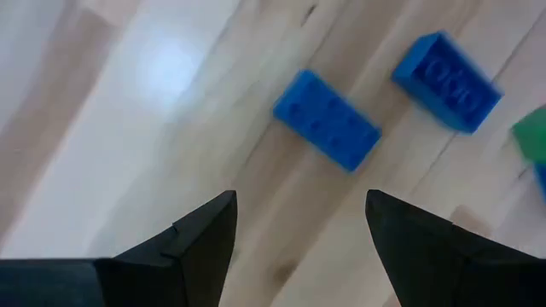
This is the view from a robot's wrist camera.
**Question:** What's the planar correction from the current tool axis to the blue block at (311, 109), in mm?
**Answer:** right 11 mm and up 26 mm

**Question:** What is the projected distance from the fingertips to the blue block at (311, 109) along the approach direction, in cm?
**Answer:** ~6.5 cm

